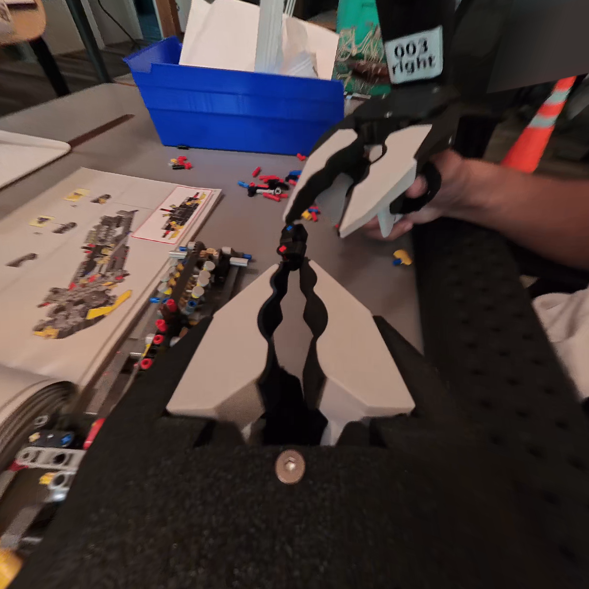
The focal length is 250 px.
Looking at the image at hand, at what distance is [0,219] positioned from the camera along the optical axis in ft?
0.855

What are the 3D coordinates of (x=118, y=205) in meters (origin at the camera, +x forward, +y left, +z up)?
(0.287, 0.205, 0.103)

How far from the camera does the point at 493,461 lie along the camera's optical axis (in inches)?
5.56

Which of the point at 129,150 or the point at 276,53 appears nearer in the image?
the point at 276,53

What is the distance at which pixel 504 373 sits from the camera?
0.574 feet

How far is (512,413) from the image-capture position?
0.521 ft

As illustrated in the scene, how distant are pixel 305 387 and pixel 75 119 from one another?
1.959 feet

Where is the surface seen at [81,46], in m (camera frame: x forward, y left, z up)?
(3.273, 2.826, 3.290)

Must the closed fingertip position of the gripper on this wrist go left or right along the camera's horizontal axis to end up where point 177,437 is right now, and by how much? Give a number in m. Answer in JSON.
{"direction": "left", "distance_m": 0.027}

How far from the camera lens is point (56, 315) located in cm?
19.3

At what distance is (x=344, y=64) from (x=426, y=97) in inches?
38.64

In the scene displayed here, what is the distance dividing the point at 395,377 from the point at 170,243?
25.4 centimetres

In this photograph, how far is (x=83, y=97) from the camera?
1.639 feet

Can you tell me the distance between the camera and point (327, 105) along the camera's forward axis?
342 mm

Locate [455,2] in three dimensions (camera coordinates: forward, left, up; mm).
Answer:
(159, -103, 188)

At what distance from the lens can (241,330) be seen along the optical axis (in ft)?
0.294

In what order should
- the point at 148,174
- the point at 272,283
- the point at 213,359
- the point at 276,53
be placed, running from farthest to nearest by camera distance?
the point at 148,174
the point at 276,53
the point at 272,283
the point at 213,359

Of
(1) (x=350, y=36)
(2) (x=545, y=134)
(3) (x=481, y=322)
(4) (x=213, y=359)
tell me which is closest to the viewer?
(4) (x=213, y=359)

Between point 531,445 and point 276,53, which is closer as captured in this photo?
point 531,445

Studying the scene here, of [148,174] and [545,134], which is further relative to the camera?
[545,134]

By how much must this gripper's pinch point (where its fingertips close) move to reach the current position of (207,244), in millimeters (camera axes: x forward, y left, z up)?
(110, 93, 39)

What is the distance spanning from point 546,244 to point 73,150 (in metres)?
0.626

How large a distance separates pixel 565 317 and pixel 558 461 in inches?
5.53

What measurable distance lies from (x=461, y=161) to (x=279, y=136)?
272 mm

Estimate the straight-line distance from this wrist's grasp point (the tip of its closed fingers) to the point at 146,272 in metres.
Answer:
0.156

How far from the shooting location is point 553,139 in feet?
8.598

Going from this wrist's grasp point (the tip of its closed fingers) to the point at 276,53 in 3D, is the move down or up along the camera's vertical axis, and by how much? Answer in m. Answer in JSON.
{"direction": "up", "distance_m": 0.280}
